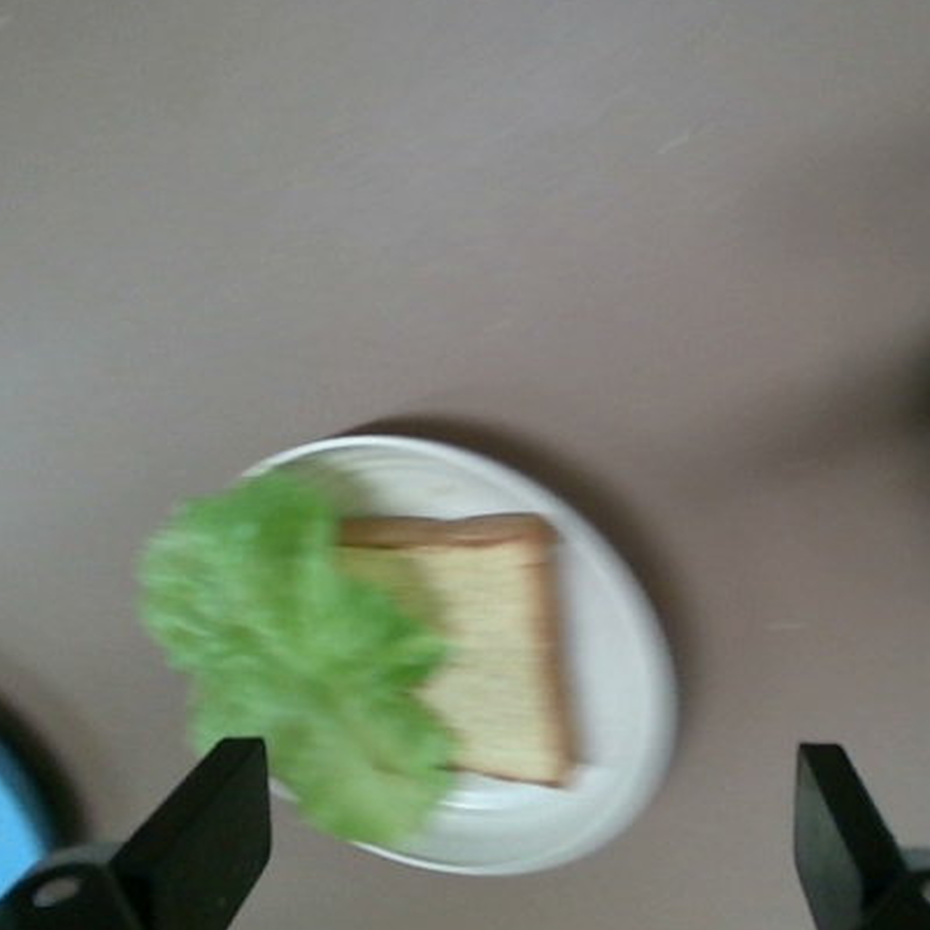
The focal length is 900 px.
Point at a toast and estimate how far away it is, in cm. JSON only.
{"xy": [473, 573], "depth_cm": 32.9}
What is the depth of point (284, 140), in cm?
31.1
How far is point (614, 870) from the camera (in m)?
0.394
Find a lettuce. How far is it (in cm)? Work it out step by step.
Pixel: (298, 654)
Edge pixels: (175, 517), (424, 821)
Size in pixels = √((424 − 175)² + (821 − 517)²) = 393 px
Actual size ≈ 15.7 cm
Depth = focal length × actual size / size in pixels = 900 × 15.7 / 393 = 36.0 cm
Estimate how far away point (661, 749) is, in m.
0.358
